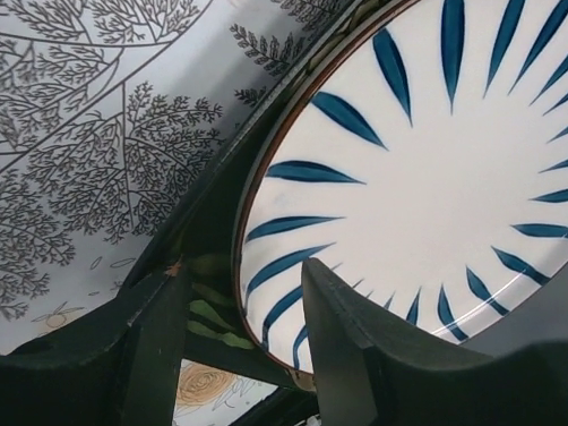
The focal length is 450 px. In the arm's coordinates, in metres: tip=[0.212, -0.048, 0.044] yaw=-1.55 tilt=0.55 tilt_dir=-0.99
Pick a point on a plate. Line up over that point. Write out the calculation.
Plate: at (445, 167)
Spot straight below the gripper: (244, 263)
Error right in the picture ≈ 0.094 m
Error up in the picture ≈ 0.012 m
Picture right, in the arm's axes = (cos(yaw), sin(yaw)) = (cos(-1.55), sin(-1.55)) = (0.021, -1.000)
Picture up, in the arm's axes = (-sin(yaw), cos(yaw)) = (1.000, 0.021)
Move = error right × picture right + error up × picture up = 0.094 × (0.021, -1.000) + 0.012 × (1.000, 0.021) = (0.014, -0.094) m
Goal = tip + move = (0.212, -0.048) + (0.014, -0.094) = (0.226, -0.142) m
Distance to move = √(0.014² + (-0.094)²) = 0.095 m
Lined up already (within 0.02 m)? 0.095 ≥ 0.02, so no
